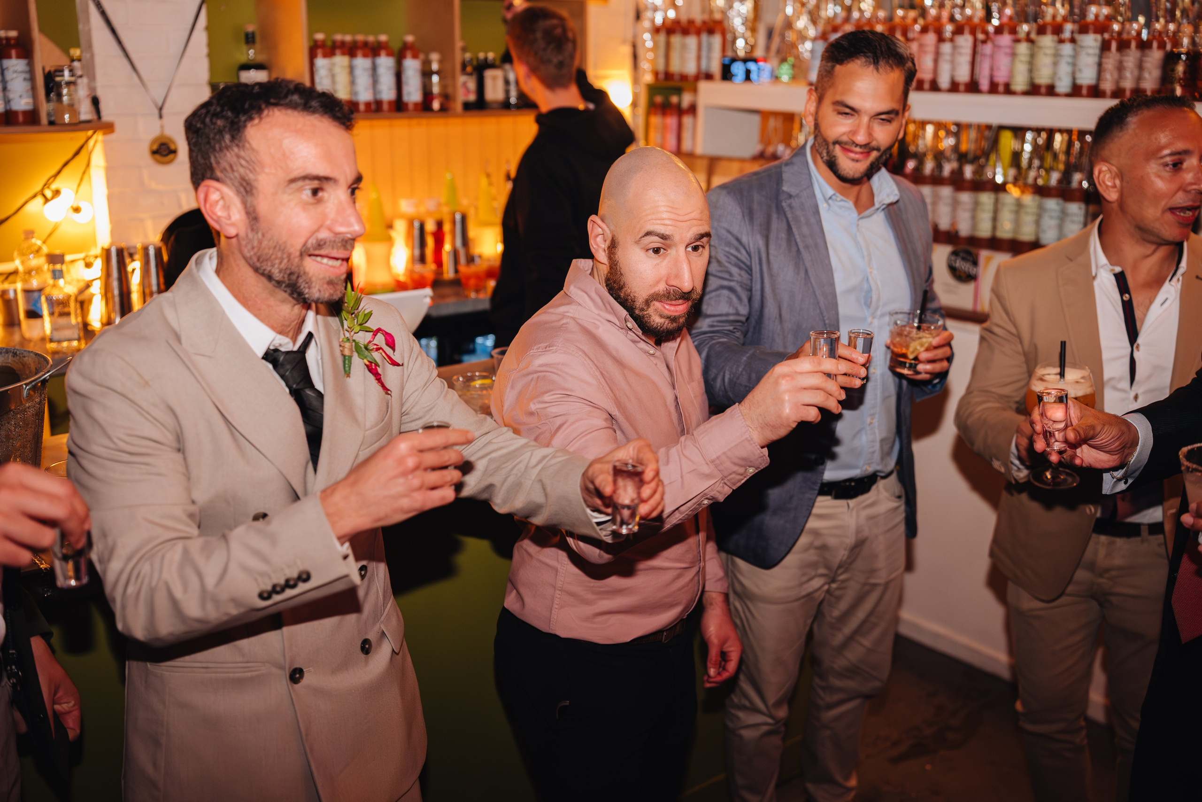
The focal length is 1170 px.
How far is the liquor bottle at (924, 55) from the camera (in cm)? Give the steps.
Endpoints: (929, 9), (926, 90)
Real size ~ 24.4 cm
Apparent size = sqrt((929 - 926)**2 + (90 - 9)**2) = 81 px
Depth = focal length * real size / apparent size = 1170 * 24.4 / 81 = 352.4 cm
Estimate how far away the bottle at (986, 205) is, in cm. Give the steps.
Endpoints: (994, 153), (978, 247)
Real size ~ 26.8 cm
Apparent size = sqrt((994 - 978)**2 + (247 - 153)**2) = 95 px
Depth = focal length * real size / apparent size = 1170 * 26.8 / 95 = 330.1 cm
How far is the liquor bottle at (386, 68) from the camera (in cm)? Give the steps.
Endpoints: (386, 34), (385, 112)
Real size ~ 23.8 cm
Apparent size = sqrt((386 - 385)**2 + (112 - 34)**2) = 78 px
Depth = focal length * real size / apparent size = 1170 * 23.8 / 78 = 357.0 cm
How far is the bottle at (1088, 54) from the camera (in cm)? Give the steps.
Endpoints: (1091, 0), (1085, 97)
Real size ~ 25.7 cm
Apparent size = sqrt((1091 - 1085)**2 + (97 - 0)**2) = 97 px
Depth = focal length * real size / apparent size = 1170 * 25.7 / 97 = 310.0 cm
